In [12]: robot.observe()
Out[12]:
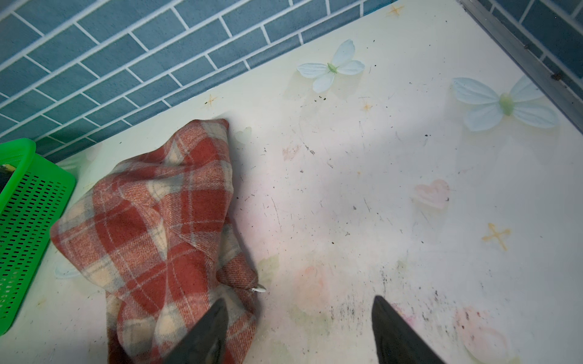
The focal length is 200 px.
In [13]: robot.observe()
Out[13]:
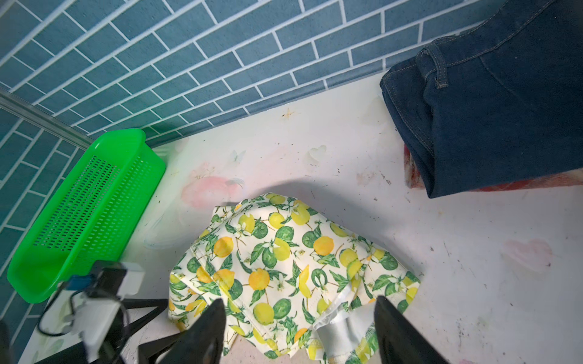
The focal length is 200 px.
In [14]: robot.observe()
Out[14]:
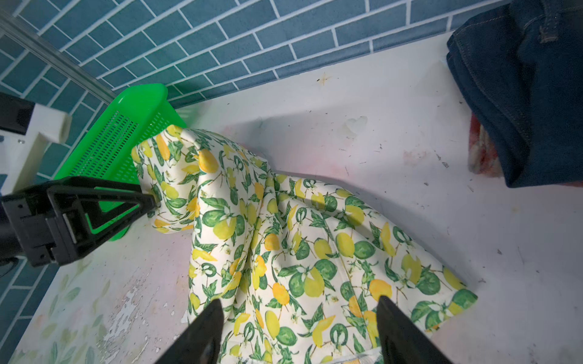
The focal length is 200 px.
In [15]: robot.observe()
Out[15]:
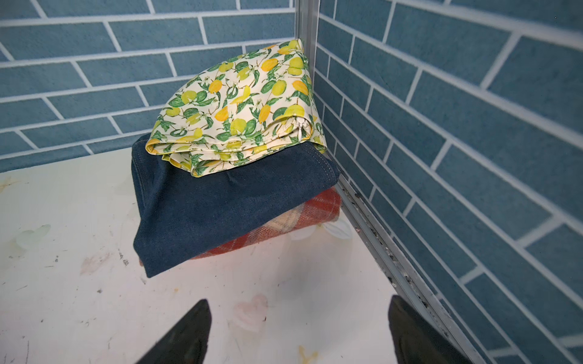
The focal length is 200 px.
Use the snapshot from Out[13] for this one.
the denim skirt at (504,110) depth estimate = 220 millimetres
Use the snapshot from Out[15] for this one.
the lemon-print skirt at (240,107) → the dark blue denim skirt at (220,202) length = 132 millimetres
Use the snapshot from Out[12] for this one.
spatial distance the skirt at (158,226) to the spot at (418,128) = 367 millimetres
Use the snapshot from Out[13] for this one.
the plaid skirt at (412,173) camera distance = 295 millimetres
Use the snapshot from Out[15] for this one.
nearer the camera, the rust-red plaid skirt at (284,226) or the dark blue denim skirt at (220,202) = The dark blue denim skirt
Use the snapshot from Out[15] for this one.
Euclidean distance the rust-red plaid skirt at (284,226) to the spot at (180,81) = 323 millimetres
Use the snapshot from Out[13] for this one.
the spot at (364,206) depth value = 312 millimetres
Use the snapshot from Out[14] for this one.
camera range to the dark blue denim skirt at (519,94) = 209 millimetres
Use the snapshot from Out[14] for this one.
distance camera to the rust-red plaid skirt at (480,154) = 232 millimetres
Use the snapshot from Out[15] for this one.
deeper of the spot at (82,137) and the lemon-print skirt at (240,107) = The spot at (82,137)
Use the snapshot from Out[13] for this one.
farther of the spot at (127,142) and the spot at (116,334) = The spot at (127,142)
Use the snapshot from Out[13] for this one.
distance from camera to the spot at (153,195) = 537 millimetres
